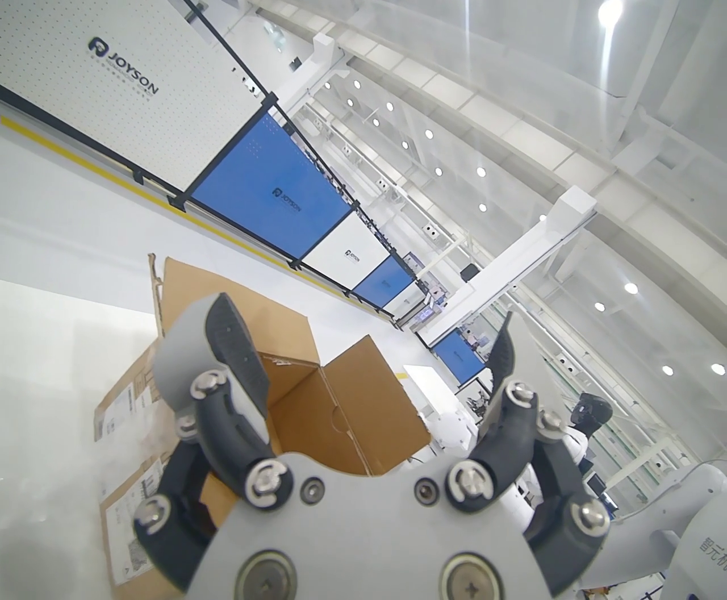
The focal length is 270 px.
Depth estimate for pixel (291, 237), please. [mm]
3050 millimetres
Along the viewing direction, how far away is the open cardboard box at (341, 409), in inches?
20.1 inches
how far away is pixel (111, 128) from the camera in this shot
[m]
1.585 metres
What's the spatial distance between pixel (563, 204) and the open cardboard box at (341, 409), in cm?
543.1 centimetres
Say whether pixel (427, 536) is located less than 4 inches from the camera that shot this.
Yep
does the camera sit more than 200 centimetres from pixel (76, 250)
Nope
